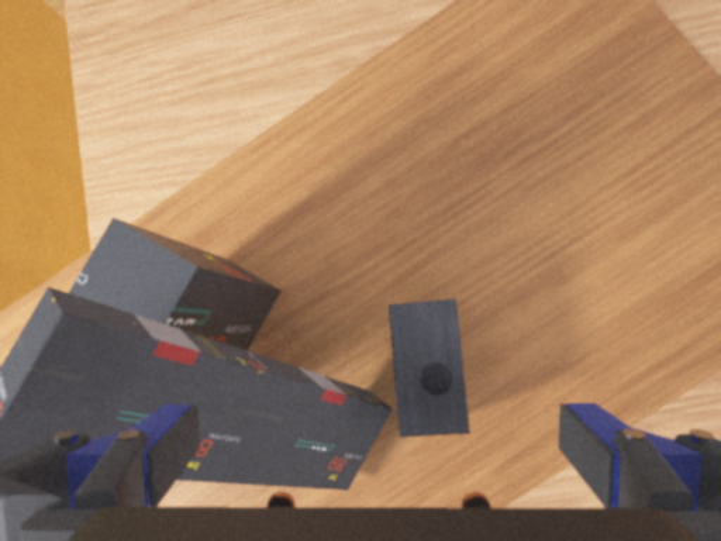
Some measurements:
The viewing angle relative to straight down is 10 deg.
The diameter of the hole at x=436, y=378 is 0.015 meters.
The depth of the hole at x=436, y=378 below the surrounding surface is 0.008 meters.
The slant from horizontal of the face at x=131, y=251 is 0 deg.
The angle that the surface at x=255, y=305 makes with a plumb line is 0 deg.
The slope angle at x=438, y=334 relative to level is 0 deg.
